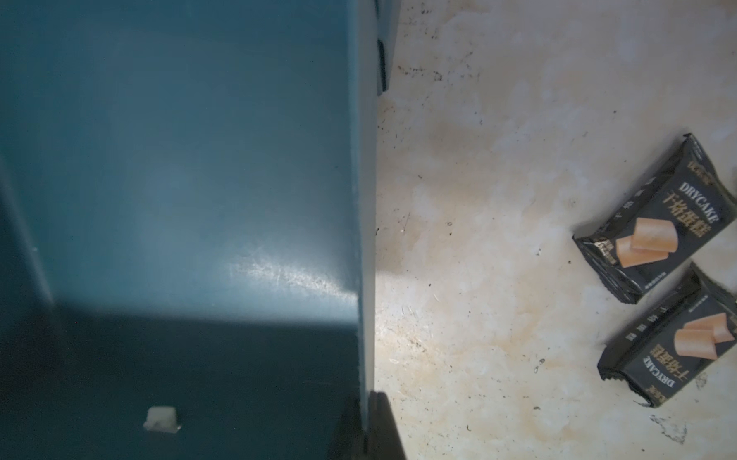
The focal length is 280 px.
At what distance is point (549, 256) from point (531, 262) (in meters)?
0.012

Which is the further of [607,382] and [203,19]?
[607,382]

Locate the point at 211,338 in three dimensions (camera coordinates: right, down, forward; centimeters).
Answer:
(-7.5, 4.8, 13.1)

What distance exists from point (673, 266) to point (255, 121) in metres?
0.236

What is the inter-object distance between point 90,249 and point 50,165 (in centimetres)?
3.8

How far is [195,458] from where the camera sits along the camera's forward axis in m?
0.100

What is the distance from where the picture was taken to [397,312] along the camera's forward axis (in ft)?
0.665

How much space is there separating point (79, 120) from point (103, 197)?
0.031 metres

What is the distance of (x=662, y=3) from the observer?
6.02 inches

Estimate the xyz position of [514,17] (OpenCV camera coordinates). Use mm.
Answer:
(83, -113, 161)

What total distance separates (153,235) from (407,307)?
0.155 m

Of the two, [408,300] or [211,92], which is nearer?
[211,92]

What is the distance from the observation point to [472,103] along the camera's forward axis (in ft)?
0.564

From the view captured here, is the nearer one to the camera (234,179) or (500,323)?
(234,179)

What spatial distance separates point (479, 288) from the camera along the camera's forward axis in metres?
0.192

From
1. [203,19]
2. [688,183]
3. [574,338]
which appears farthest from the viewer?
[574,338]

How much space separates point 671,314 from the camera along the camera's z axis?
0.560 ft

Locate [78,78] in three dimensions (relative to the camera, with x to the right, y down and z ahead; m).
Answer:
(-0.118, -0.057, 0.113)

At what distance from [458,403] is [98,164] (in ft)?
0.838

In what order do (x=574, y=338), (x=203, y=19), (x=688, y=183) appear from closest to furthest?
(x=203, y=19) < (x=688, y=183) < (x=574, y=338)

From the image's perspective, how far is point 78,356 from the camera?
5.48 inches

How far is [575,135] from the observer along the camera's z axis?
0.169 metres

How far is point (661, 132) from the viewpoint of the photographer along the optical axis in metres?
0.164
